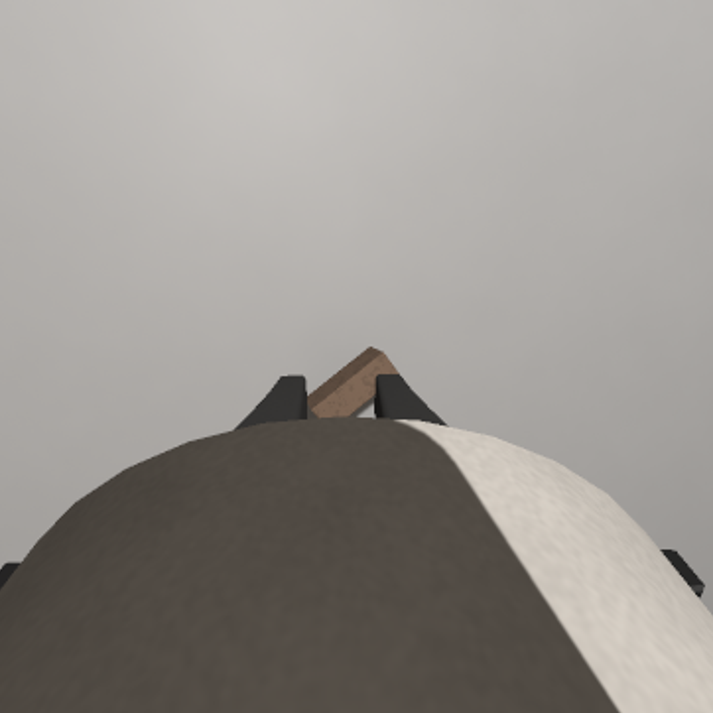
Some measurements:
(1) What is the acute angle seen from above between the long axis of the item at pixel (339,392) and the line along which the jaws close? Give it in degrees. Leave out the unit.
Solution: 36
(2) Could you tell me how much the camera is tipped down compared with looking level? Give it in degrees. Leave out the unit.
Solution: 74
